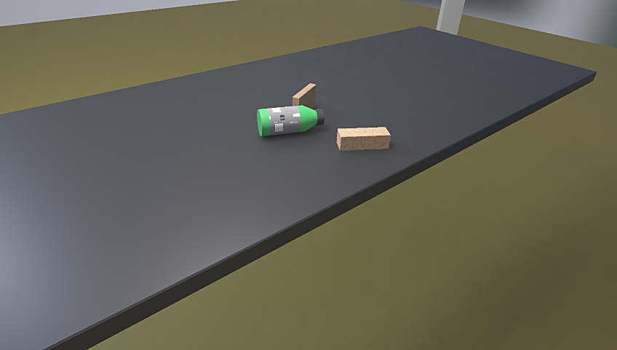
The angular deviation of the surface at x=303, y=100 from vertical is 1 deg.
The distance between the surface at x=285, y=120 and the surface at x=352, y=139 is 5 inches.
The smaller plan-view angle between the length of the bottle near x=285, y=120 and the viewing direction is 72 deg.
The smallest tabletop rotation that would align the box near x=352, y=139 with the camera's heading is 81 deg.
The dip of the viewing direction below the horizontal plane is 34 deg.
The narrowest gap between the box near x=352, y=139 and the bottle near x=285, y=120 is 2 inches.
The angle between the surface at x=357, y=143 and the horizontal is 90 deg.
